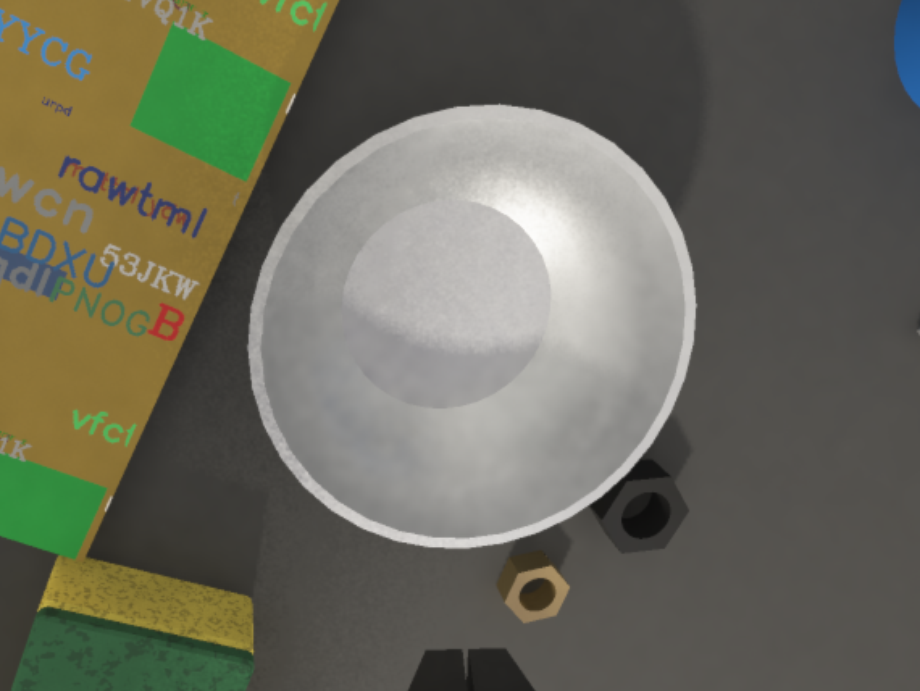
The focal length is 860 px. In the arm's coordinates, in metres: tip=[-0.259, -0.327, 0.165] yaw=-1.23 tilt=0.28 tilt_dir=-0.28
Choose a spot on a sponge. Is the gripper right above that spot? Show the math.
Sponge: at (128, 665)
Going straight down, the gripper lands at: (359, 396)
Gap right in the picture: about -0.069 m
Gap up in the picture: about -0.062 m
Picture right, in the arm's axes = (cos(yaw), sin(yaw)) = (cos(-1.23), sin(-1.23)) = (0.334, -0.942)
Picture up, in the arm's axes = (-sin(yaw), cos(yaw)) = (0.942, 0.334)
Move = gap right * picture right + gap up * picture up = -0.069 * (0.334, -0.942) + (-0.062) * (0.942, 0.334) = (-0.081, 0.044) m
Target = tip + move = (-0.259, -0.327) + (-0.081, 0.044) = (-0.340, -0.283) m
Length of the move = sqrt((-0.081)^2 + 0.044^2) = 0.092 m
Lined up (within 0.02 m)? 0.092 >= 0.02, so no
